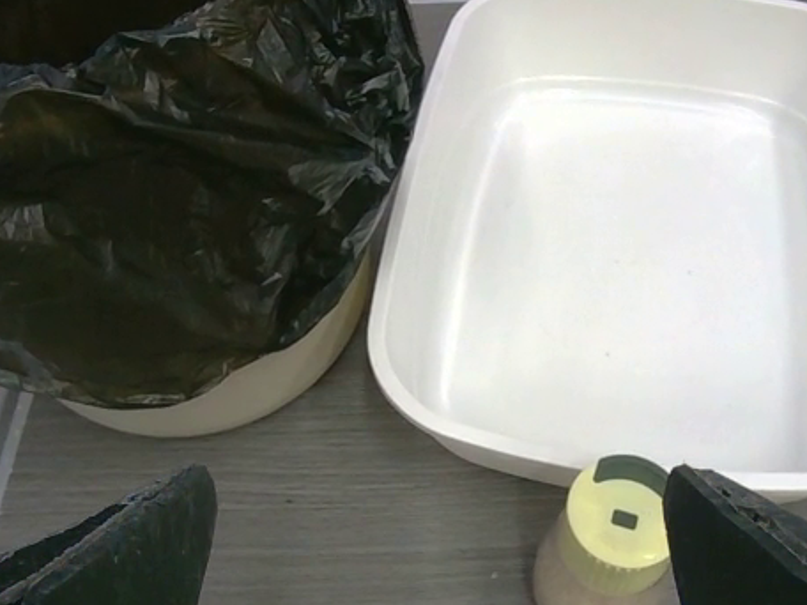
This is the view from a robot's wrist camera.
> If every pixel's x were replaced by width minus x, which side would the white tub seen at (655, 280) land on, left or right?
left
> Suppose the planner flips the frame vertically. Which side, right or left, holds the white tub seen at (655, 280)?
right
